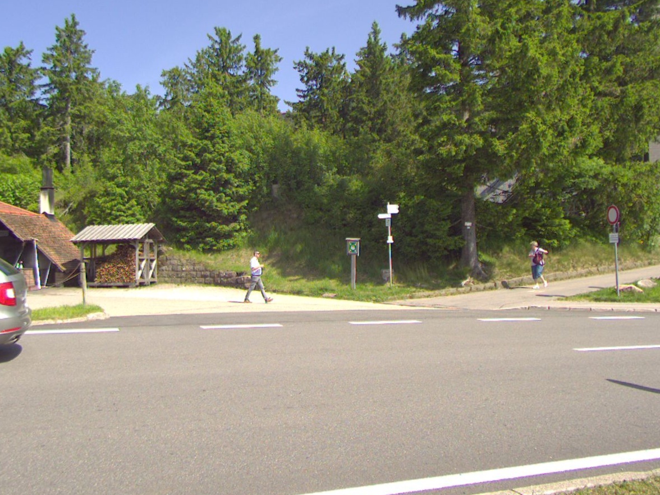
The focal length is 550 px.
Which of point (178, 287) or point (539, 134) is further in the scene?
point (178, 287)

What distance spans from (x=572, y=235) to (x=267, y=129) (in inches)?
630

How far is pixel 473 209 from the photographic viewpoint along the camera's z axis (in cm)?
2315

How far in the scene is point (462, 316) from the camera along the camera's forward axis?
11.8 metres

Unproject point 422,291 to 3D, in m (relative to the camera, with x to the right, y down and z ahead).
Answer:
(3.37, 1.57, 21.15)

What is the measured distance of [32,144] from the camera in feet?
188

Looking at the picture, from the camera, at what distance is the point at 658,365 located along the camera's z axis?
24.0 ft

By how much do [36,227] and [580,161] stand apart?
2490 cm

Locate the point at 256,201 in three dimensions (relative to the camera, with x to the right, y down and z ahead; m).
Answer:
(-3.92, -2.32, 28.78)

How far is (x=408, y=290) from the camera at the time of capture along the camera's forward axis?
20.9 meters

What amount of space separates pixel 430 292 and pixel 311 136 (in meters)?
13.1

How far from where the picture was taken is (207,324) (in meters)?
9.51

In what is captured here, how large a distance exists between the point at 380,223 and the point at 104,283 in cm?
1301

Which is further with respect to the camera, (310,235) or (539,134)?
(310,235)

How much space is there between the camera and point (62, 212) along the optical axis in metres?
35.1

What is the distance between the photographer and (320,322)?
10224 mm

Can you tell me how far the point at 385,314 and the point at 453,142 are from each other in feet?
34.9

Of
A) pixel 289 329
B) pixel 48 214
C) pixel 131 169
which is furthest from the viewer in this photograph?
pixel 131 169

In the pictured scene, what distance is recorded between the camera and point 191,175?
87.3ft

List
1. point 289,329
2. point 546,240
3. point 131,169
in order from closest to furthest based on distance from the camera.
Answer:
point 289,329
point 546,240
point 131,169

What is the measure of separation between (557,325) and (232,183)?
68.7ft

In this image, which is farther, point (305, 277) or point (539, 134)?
point (305, 277)

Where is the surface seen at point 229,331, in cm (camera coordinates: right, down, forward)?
(-164, 132, 887)
